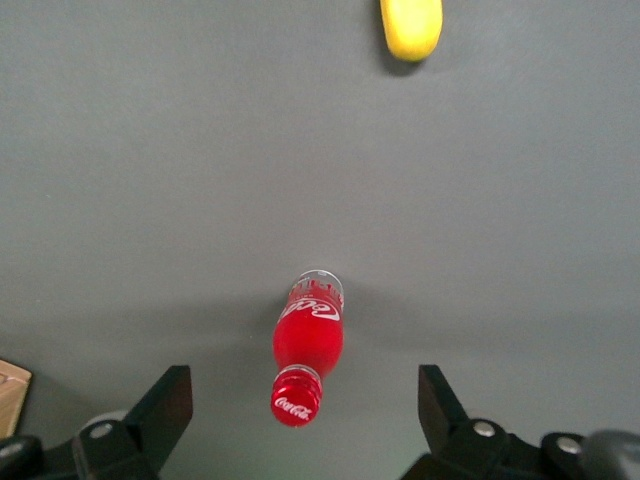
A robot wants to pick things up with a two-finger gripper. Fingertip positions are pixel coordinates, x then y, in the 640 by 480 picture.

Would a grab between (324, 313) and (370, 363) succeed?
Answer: No

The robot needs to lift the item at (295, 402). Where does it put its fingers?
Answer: [[259, 367], [340, 380]]

